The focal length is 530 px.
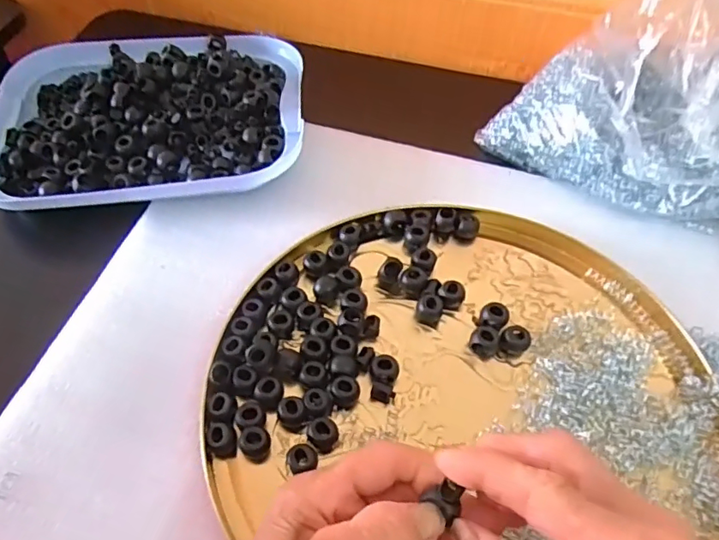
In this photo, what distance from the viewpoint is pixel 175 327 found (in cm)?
33.8

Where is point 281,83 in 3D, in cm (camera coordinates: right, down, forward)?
(-6.6, -14.8, 44.6)

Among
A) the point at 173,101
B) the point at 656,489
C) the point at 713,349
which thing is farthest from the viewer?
the point at 173,101

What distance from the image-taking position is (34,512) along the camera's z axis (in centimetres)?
26.2

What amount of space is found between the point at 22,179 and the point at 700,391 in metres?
0.474

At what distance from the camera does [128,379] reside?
12.37 inches

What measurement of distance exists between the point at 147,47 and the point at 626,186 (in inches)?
15.63

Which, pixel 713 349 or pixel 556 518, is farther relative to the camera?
pixel 713 349

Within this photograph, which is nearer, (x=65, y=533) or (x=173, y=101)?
(x=65, y=533)

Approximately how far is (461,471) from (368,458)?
41mm

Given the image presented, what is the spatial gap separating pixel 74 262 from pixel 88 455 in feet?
0.849

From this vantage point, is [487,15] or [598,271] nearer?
[598,271]

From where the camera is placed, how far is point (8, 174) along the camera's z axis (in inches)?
15.03

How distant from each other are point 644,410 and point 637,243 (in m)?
0.144

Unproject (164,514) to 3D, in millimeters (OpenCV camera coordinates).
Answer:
(-105, 133, 267)

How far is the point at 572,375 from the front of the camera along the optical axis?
33.2 cm

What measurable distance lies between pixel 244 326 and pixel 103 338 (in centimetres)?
9.3

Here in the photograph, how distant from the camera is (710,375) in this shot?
13.14 inches

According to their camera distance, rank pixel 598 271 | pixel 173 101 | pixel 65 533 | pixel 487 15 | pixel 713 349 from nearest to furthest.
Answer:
pixel 65 533
pixel 713 349
pixel 598 271
pixel 173 101
pixel 487 15

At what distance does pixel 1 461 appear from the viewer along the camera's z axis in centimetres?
27.4

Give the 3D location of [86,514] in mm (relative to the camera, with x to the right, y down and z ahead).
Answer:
(-148, 132, 262)

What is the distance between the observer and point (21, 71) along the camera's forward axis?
0.425m

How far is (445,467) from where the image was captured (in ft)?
0.713
